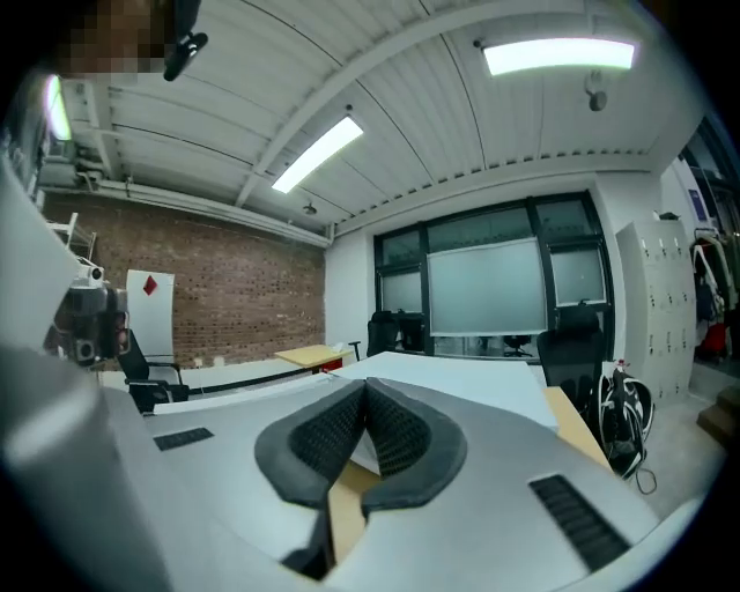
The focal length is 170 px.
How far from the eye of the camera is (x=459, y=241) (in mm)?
2491

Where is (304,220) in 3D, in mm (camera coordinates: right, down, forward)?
(-1232, -1412, 3127)

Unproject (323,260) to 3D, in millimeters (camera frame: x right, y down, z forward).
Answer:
(-981, -706, 3684)

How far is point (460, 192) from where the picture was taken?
2035 millimetres

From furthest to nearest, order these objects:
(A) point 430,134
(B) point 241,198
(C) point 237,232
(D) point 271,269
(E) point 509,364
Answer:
(D) point 271,269 > (C) point 237,232 > (B) point 241,198 > (A) point 430,134 > (E) point 509,364

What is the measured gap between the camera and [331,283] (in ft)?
11.668

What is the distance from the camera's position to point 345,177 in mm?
2090

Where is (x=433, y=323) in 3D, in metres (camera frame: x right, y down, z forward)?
(1.005, 0.467, 2.610)

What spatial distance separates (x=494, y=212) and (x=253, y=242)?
382.8 cm

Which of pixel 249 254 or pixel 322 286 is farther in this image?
pixel 322 286

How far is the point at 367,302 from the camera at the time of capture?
2989 millimetres

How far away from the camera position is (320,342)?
3.483m

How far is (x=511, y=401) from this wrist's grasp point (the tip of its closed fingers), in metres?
0.287

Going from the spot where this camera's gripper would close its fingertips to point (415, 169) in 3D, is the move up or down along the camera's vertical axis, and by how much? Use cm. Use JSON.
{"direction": "up", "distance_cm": 165.6}

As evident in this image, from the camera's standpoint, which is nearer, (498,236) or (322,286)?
(498,236)

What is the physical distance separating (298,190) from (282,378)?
3061 millimetres

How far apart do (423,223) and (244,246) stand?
9.759ft

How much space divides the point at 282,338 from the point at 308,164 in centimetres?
265.3

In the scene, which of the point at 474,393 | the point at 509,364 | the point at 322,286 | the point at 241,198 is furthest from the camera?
the point at 322,286

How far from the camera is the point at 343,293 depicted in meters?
3.331

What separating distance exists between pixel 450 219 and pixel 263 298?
10.860ft

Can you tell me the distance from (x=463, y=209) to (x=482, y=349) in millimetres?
2089

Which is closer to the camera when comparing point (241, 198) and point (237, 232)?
point (241, 198)

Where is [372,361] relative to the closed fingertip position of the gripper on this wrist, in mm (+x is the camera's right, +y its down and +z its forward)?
(20, 154, 404)

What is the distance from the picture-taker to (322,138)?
112.2 centimetres

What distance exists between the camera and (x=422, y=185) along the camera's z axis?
2.264 metres

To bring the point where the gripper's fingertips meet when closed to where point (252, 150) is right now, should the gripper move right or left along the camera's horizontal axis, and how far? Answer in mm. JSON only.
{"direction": "left", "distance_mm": 1285}
